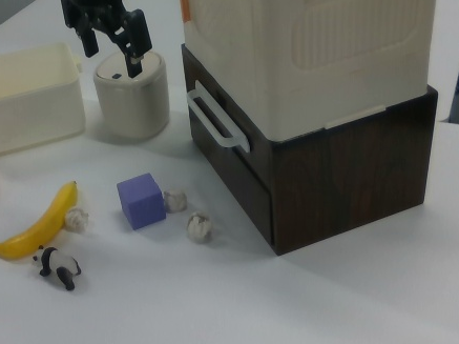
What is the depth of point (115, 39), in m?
0.842
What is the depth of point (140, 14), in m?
0.815
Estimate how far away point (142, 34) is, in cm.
82.6
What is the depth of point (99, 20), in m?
0.838
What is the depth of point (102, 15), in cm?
84.1
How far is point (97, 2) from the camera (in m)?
0.808
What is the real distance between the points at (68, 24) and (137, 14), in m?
0.143
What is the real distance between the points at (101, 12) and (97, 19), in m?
0.011
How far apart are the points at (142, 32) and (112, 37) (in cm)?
4.3
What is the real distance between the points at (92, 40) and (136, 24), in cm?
13.2
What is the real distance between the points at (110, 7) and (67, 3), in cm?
9.3
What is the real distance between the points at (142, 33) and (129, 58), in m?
0.048
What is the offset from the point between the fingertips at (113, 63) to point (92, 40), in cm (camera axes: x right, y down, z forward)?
-3.2, -3.5, 1.5
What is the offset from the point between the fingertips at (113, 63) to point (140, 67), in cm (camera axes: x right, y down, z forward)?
3.9, 0.9, -3.9
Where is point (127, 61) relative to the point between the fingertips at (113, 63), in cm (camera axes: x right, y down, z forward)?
2.2, 0.1, -5.2
